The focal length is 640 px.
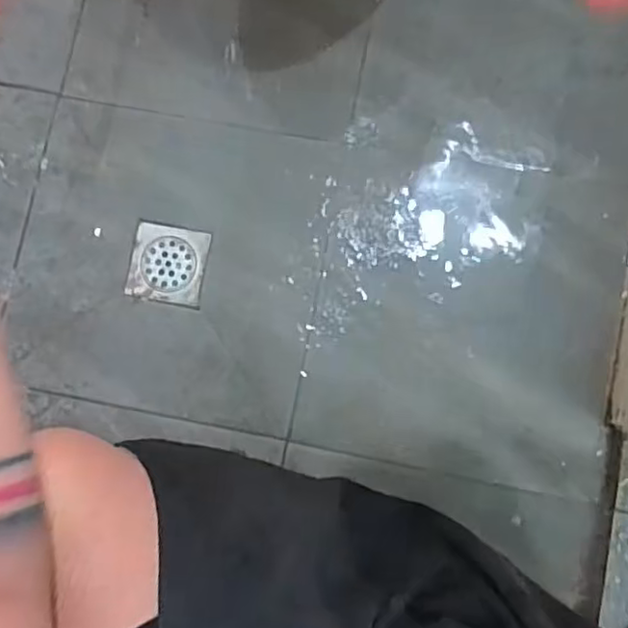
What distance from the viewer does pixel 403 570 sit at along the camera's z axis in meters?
0.63

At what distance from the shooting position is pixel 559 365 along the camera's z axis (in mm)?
797

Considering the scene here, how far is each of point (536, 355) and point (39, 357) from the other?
634 mm

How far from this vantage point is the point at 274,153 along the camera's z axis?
0.86 metres

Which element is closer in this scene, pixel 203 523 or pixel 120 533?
pixel 120 533

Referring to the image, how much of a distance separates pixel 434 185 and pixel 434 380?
0.25m

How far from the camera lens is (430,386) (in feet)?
2.66

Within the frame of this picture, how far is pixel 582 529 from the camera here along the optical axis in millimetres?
765

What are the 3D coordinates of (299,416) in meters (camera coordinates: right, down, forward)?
(-0.019, 0.130, 0.816)

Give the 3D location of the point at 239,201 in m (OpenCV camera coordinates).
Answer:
(-0.099, -0.149, 0.855)

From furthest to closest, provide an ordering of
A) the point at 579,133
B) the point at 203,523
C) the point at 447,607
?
the point at 579,133
the point at 447,607
the point at 203,523

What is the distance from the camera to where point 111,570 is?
388mm

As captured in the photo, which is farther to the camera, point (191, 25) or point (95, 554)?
point (191, 25)

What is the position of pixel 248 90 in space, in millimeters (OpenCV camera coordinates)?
(-90, -305, 875)

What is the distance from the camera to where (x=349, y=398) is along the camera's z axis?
821mm

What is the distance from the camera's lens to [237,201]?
85.5cm

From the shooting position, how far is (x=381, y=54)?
867 mm

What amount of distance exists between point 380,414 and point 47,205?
52.3 cm

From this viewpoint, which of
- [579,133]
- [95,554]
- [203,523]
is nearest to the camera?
[95,554]

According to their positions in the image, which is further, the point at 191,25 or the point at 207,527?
the point at 191,25

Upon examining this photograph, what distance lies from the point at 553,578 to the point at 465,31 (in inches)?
27.73

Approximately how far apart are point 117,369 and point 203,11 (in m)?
0.50

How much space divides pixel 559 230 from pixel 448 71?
0.26 m
